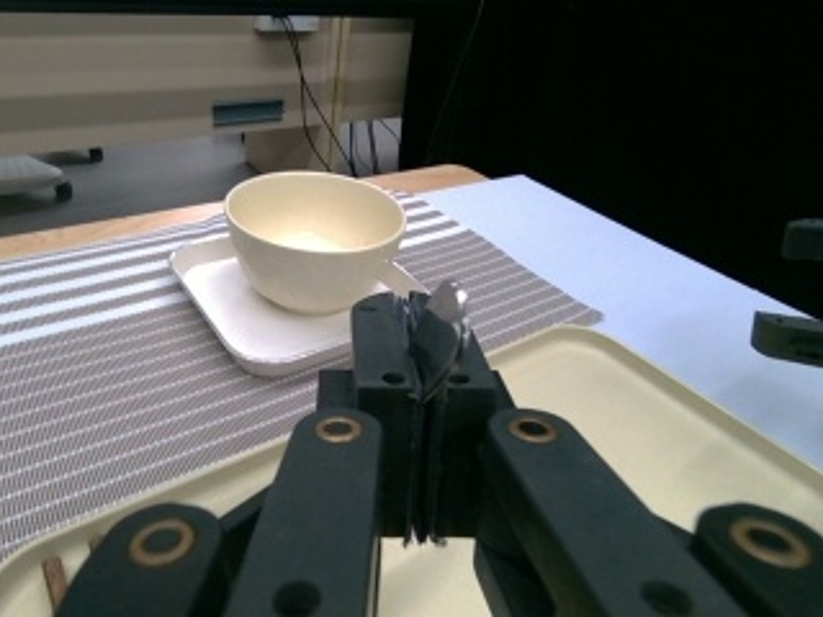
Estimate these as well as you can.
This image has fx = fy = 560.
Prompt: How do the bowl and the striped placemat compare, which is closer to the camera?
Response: the striped placemat

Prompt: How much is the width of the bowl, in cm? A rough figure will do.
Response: about 10 cm

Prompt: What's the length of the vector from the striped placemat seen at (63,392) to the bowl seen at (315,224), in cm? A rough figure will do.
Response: about 21 cm

